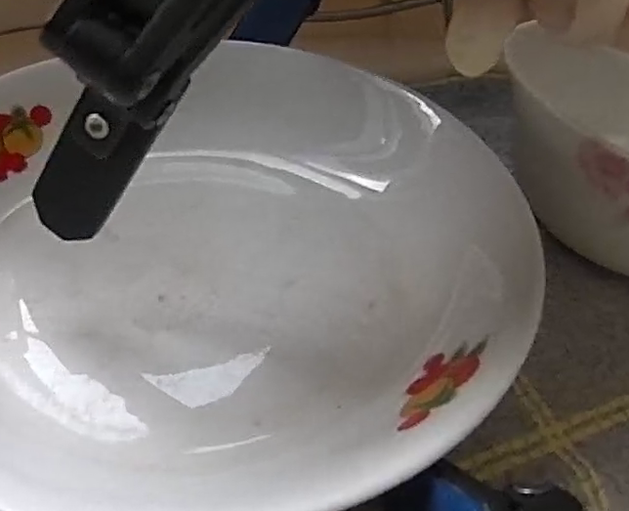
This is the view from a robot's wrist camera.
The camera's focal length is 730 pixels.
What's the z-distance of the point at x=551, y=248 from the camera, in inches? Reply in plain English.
Relative to the camera, the point at x=551, y=248 sits at a depth of 9.3in.
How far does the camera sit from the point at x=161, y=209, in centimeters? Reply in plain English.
Along the camera's viewing axis, the point at x=161, y=209 is 20.4cm out.
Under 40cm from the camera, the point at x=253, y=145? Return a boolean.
true
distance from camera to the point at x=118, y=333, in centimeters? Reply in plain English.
From the viewpoint of this photo, the point at x=118, y=333 is 17.4cm away.
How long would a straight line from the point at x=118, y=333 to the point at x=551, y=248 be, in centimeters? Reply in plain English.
The distance of the point at x=118, y=333 from the point at x=551, y=248 is about 14.4cm.
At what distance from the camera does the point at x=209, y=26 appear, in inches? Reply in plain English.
The distance from the camera to the point at x=209, y=26 is 4.5in.
